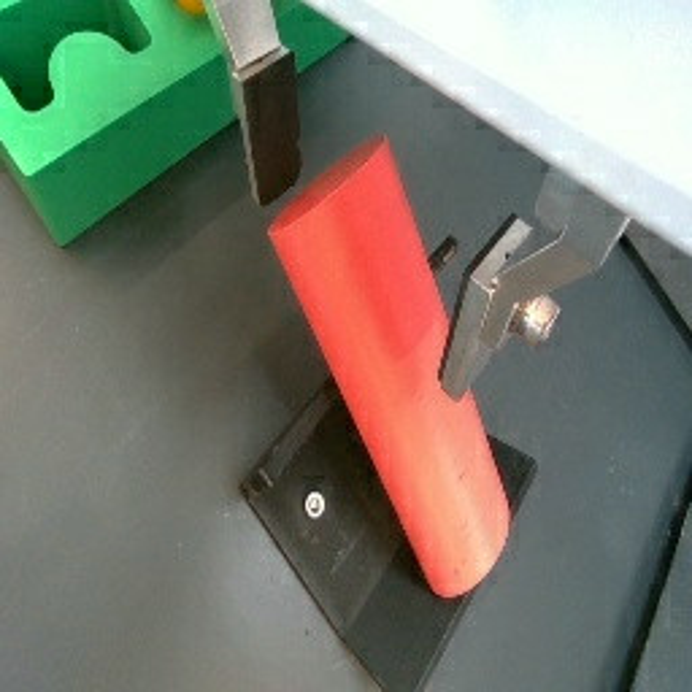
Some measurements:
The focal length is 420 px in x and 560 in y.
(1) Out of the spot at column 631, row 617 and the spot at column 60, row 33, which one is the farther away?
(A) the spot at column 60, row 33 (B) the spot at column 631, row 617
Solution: (B)
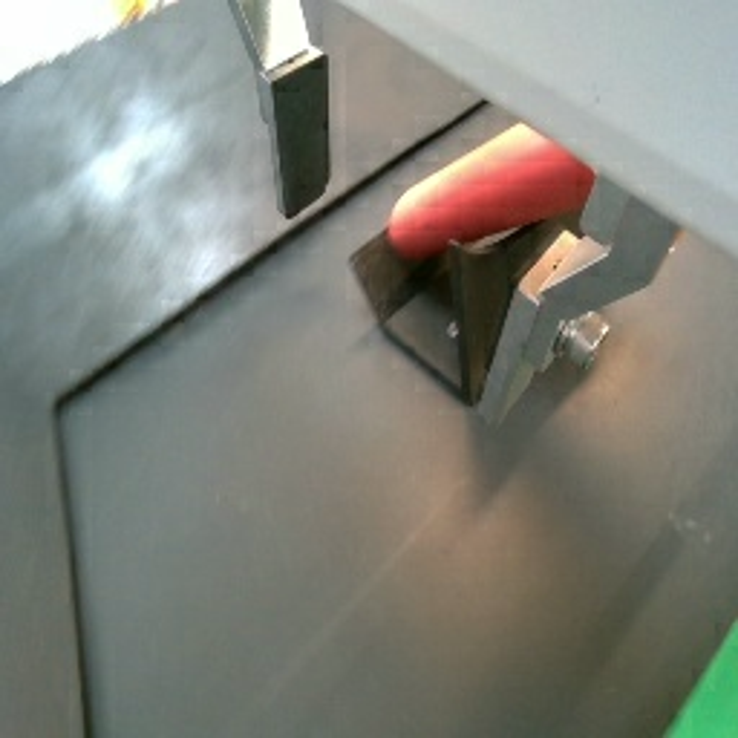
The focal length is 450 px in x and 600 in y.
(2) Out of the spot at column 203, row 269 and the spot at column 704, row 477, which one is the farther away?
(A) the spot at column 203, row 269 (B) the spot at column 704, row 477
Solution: (A)
